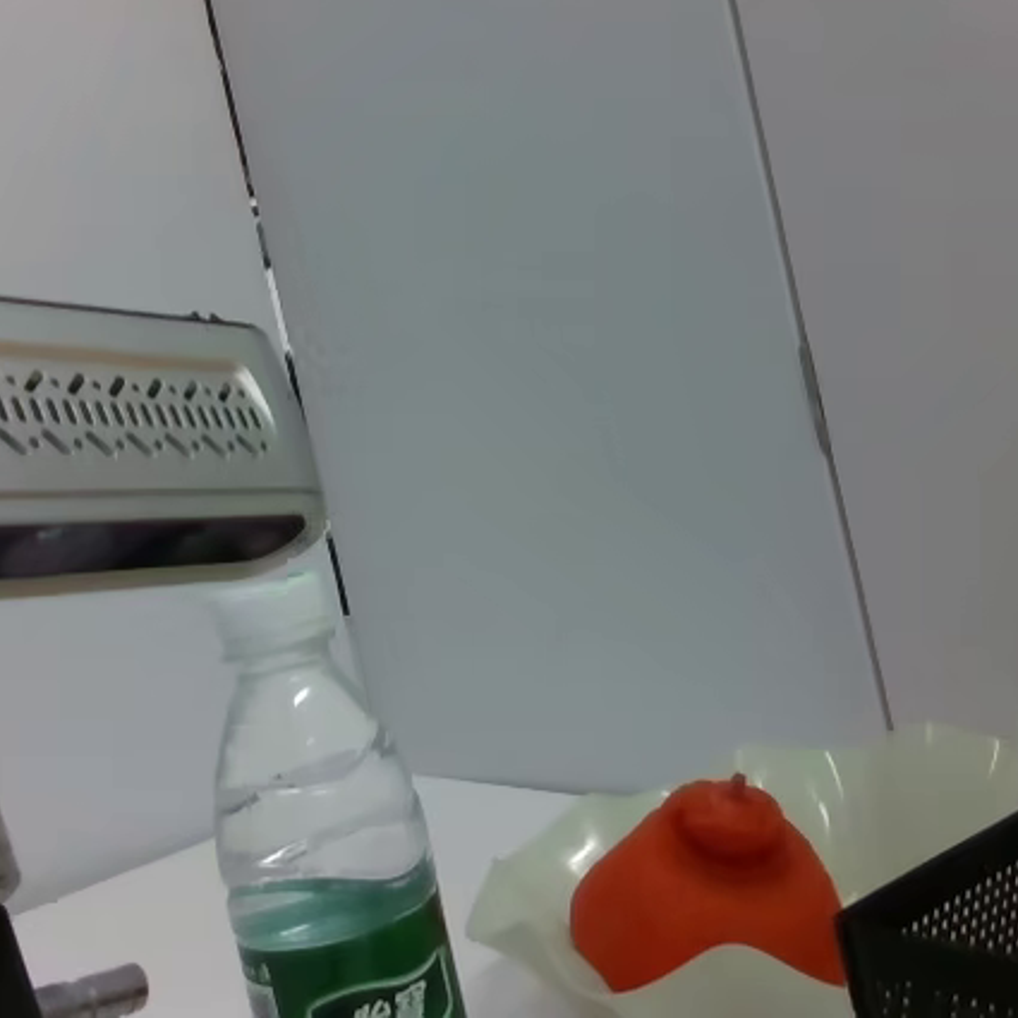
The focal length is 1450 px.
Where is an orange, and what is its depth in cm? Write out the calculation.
Pixel: (703, 901)
Edges: (574, 886), (831, 880)
Span in pixels = √((831 - 574)² + (886 - 880)²) = 257 px
Real span ≈ 8.5 cm
Depth = focal length × real span / span in pixels = 1450 × 8.5 / 257 = 48.0 cm
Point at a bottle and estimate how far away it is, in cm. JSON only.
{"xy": [310, 834], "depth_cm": 40.2}
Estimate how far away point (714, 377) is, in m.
0.67
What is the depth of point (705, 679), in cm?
70.9
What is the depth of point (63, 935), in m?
0.75
